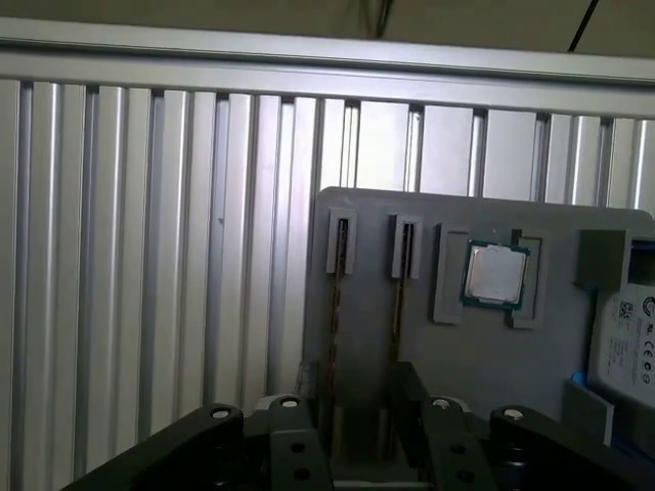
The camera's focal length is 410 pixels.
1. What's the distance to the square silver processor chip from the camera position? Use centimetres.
about 22.9 centimetres
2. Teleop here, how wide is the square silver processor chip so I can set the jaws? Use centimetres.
about 3.2 centimetres
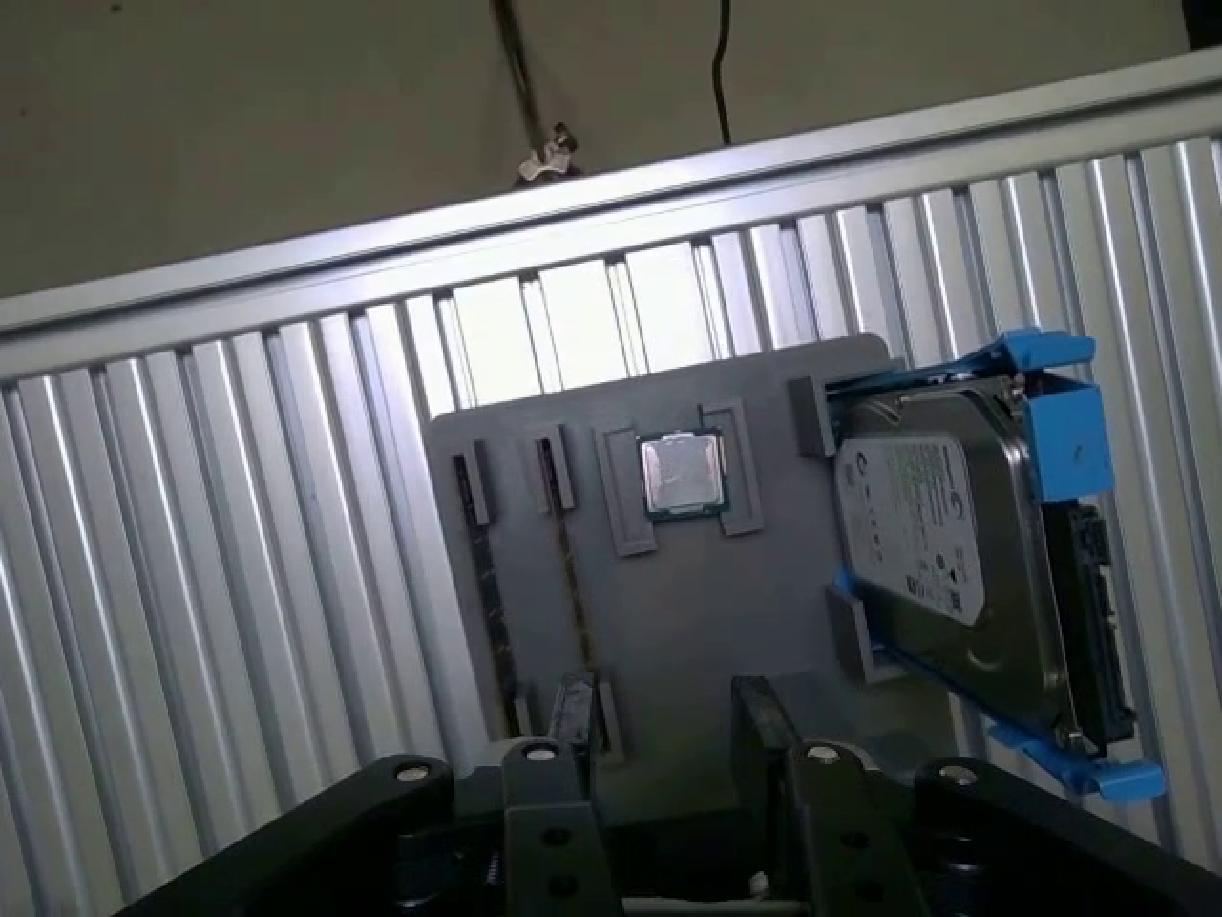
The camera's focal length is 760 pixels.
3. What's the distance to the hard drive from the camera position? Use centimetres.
about 21.5 centimetres
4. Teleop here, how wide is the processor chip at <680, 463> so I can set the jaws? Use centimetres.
about 3.4 centimetres
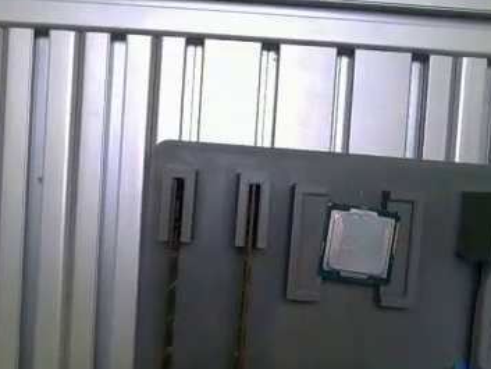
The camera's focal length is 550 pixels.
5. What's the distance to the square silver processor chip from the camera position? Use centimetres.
about 26.7 centimetres
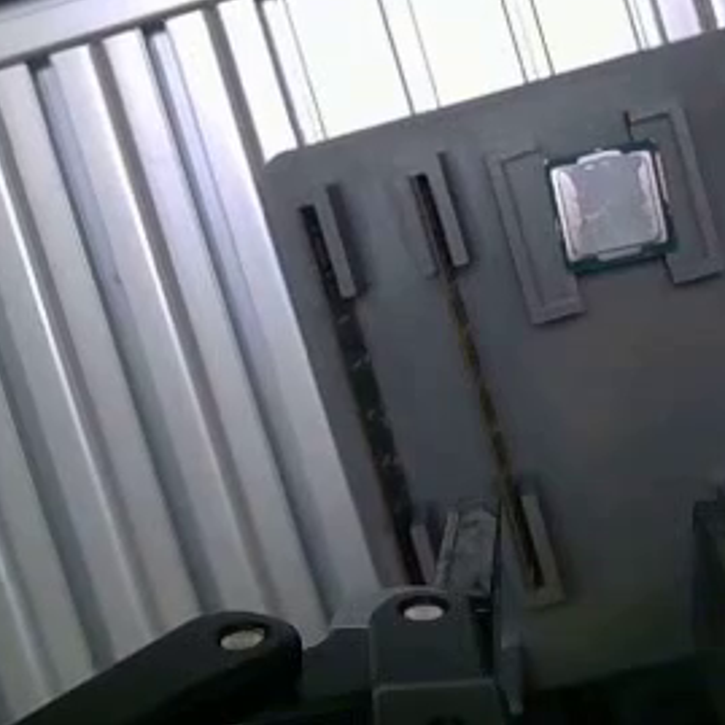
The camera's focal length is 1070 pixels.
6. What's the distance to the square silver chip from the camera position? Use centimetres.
about 33.5 centimetres
